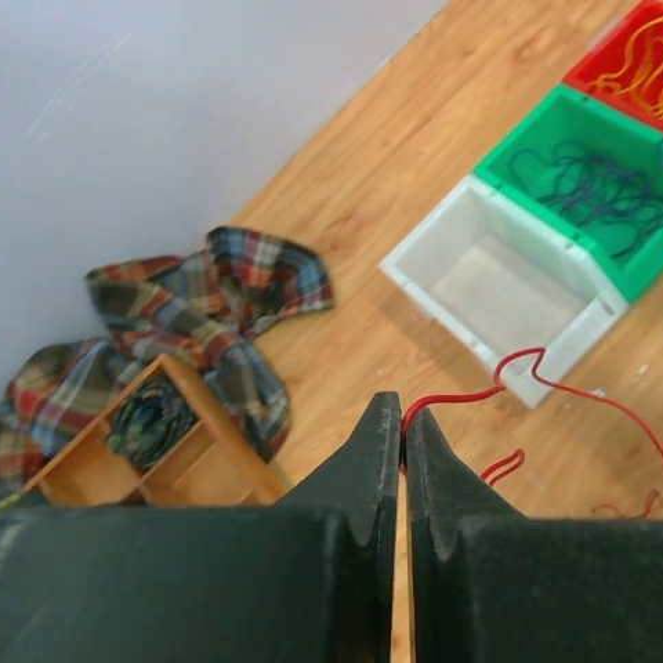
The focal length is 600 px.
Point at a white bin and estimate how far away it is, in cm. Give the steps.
Pixel: (492, 272)
Endpoints: (431, 213), (582, 355)
Apparent size = sqrt((582 - 431)^2 + (355 - 213)^2) = 207 px
Real size ≈ 18.4 cm
Depth = focal length * real size / apparent size = 600 * 18.4 / 207 = 53.3 cm
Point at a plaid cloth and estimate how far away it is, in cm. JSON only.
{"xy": [187, 307], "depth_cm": 65.1}
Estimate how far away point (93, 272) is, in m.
0.67
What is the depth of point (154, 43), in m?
0.57
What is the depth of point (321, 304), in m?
0.63
